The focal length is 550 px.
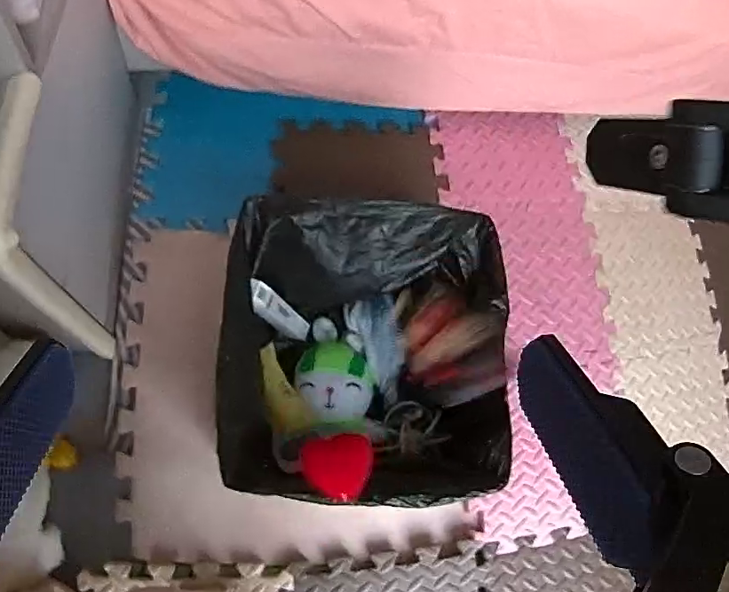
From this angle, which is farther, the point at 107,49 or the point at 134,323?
the point at 134,323

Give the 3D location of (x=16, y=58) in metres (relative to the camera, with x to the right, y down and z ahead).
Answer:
(-0.330, -0.218, 0.410)

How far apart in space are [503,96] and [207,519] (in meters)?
0.863

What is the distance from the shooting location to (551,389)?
0.103 meters

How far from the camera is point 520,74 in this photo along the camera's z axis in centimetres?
88.4

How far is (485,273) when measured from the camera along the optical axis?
2.238 ft

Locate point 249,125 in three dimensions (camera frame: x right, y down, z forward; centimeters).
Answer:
(-20.8, -30.7, 94.6)

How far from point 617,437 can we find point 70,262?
0.653 meters

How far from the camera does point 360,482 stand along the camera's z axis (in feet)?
1.923

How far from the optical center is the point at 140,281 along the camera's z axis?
0.828 meters

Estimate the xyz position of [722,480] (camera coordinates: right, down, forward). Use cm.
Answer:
(5.6, 3.1, 6.9)

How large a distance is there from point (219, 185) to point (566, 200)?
64.1 centimetres

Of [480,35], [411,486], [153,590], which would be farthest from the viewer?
[480,35]

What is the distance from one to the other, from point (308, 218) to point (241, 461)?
29.4cm

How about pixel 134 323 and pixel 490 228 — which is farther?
pixel 134 323

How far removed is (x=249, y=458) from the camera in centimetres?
60.1

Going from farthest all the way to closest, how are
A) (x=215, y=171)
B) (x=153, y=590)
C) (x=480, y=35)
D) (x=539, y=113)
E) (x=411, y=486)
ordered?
1. (x=539, y=113)
2. (x=215, y=171)
3. (x=480, y=35)
4. (x=411, y=486)
5. (x=153, y=590)

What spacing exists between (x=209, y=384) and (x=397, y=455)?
0.299 metres

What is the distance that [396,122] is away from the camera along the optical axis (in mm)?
985

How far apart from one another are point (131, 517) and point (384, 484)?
0.390m

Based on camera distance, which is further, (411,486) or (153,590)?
(411,486)

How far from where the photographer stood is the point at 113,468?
72.8cm

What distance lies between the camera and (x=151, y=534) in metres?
0.708
